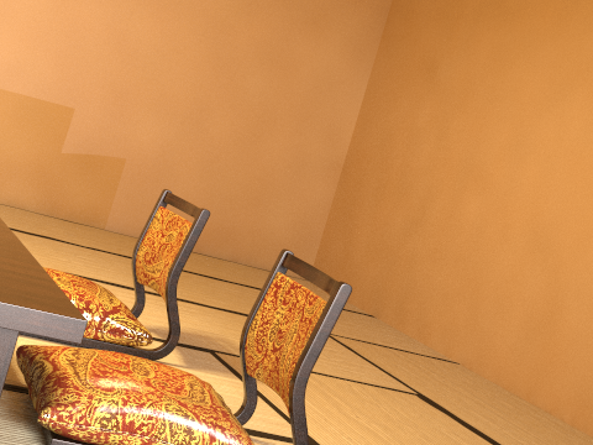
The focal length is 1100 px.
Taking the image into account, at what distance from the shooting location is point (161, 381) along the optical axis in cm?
279

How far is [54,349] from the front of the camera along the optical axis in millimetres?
2861

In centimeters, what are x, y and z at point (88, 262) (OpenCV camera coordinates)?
(-104, 20, 544)

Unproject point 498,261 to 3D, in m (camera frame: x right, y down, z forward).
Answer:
(1.04, 0.20, 5.76)

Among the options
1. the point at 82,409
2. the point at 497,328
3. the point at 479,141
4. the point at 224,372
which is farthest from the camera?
the point at 479,141

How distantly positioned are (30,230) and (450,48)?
2734mm

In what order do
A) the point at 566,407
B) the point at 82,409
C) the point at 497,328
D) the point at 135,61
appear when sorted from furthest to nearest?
1. the point at 135,61
2. the point at 497,328
3. the point at 566,407
4. the point at 82,409

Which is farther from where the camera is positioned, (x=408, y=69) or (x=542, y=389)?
(x=408, y=69)

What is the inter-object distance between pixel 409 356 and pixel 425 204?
4.01 ft

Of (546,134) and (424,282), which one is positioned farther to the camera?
(424,282)

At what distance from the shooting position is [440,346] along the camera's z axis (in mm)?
6043

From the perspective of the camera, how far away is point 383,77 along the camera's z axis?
7.34 meters

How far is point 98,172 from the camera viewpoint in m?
6.89

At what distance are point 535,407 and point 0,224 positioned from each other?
292cm

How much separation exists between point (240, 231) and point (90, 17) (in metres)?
1.73

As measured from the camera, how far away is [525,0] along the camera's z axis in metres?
6.09

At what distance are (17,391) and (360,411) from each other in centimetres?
146

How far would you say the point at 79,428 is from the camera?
8.12ft

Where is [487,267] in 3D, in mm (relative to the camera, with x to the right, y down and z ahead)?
(996, 233, 5833)

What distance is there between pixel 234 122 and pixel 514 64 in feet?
6.51

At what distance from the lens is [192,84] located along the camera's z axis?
703 cm

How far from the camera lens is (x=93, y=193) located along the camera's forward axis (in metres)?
6.90

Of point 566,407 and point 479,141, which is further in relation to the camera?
point 479,141
